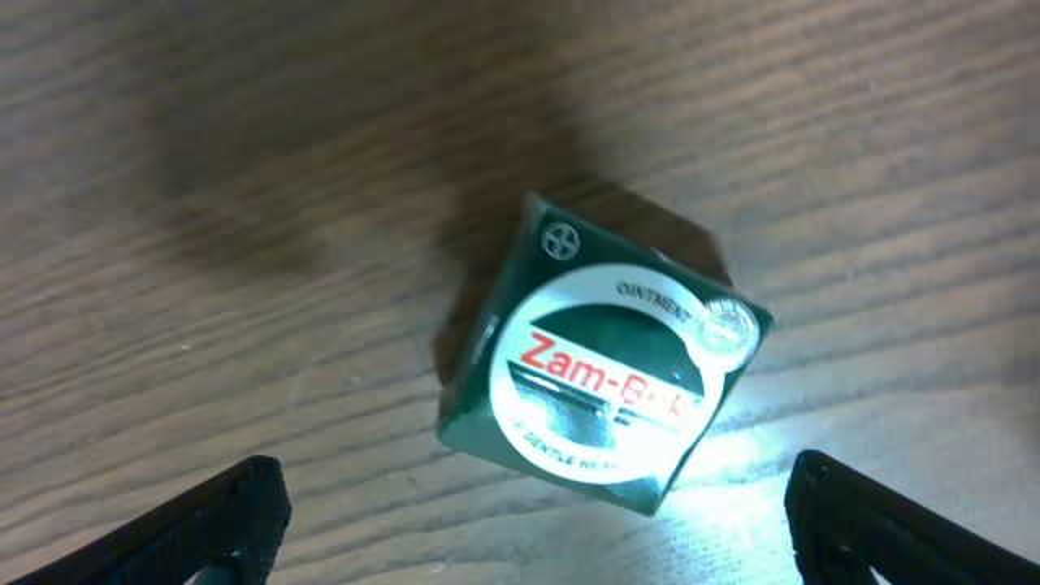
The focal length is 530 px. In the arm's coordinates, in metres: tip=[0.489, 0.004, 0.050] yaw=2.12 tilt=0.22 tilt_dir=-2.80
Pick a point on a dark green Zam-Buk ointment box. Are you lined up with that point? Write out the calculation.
Dark green Zam-Buk ointment box: at (615, 340)
Where the gripper would land: (515, 405)
Offset right in the picture ≈ 0.023 m
Offset up in the picture ≈ 0.016 m
Picture right, in the arm's axes = (cos(yaw), sin(yaw)) = (cos(2.12), sin(2.12)) = (-0.522, 0.853)
Picture up, in the arm's axes = (-sin(yaw), cos(yaw)) = (-0.853, -0.522)
Move = offset right × picture right + offset up × picture up = 0.023 × (-0.522, 0.853) + 0.016 × (-0.853, -0.522) = (-0.026, 0.011) m
New position = tip + move = (0.489, 0.004) + (-0.026, 0.011) = (0.463, 0.015) m
Distance to move = √((-0.026)² + 0.011²) = 0.028 m
Lined up (within 0.02 m)? 0.028 ≥ 0.02, so no
